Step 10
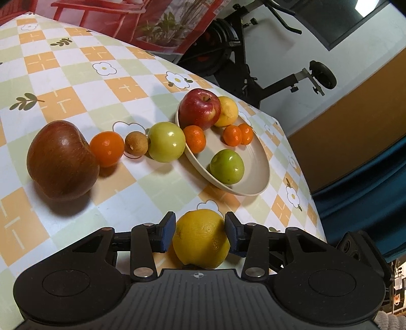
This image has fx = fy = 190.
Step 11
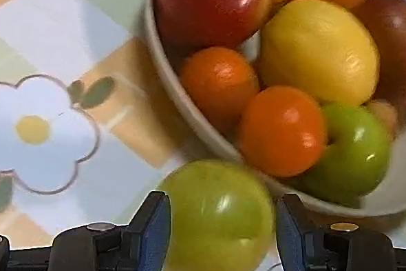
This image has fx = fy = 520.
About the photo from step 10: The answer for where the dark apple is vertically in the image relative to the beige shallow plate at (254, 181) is up.
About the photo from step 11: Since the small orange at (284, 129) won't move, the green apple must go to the left in the image to meet it.
